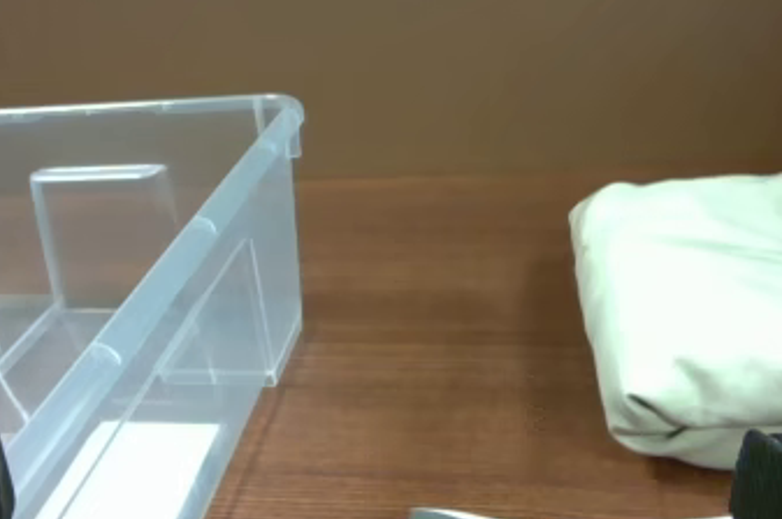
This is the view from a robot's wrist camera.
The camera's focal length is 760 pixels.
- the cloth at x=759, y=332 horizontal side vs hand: Right.
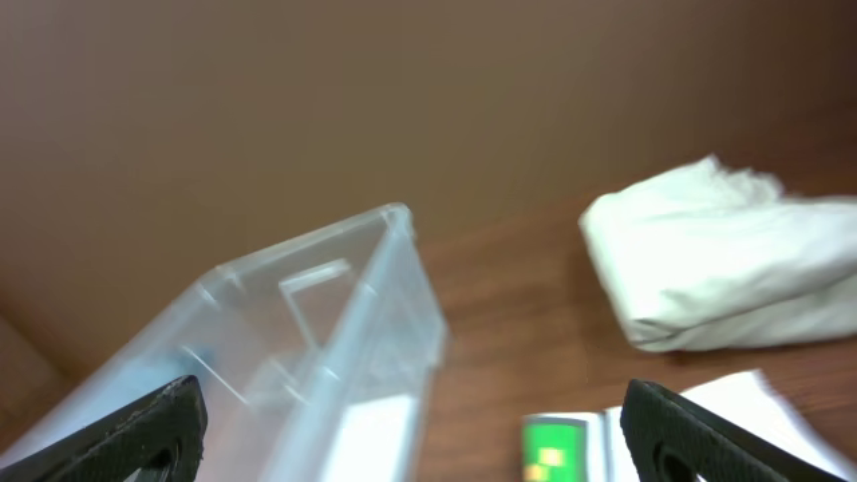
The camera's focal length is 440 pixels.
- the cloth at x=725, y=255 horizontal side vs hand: Right.
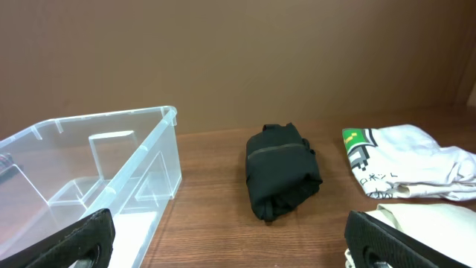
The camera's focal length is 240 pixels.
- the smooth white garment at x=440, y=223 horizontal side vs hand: Right.
